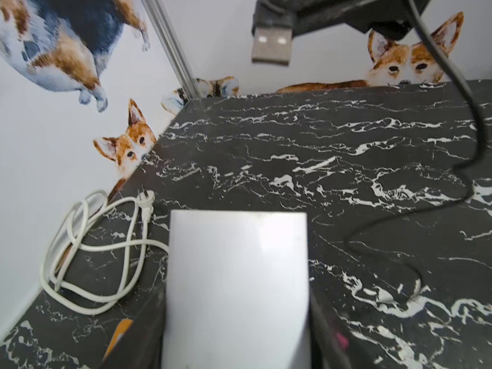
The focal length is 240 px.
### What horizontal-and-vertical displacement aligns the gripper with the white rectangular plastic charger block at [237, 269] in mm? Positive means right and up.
-1, 29

